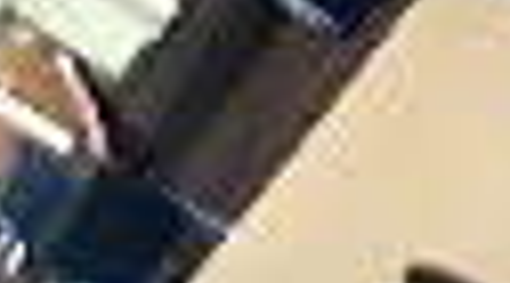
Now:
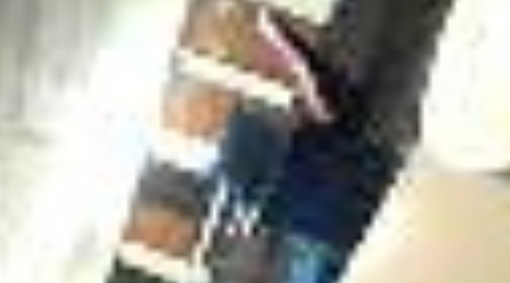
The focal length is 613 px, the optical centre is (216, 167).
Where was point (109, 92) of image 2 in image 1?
out of view
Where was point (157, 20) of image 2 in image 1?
out of view
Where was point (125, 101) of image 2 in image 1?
out of view
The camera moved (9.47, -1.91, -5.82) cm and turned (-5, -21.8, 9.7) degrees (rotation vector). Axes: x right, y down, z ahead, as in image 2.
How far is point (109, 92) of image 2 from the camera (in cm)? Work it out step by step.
In image 1: out of view, so can't triangulate
Depth ≈ 683.4 cm
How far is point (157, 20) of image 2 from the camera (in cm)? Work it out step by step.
In image 1: out of view, so can't triangulate
Depth ≈ 652.6 cm
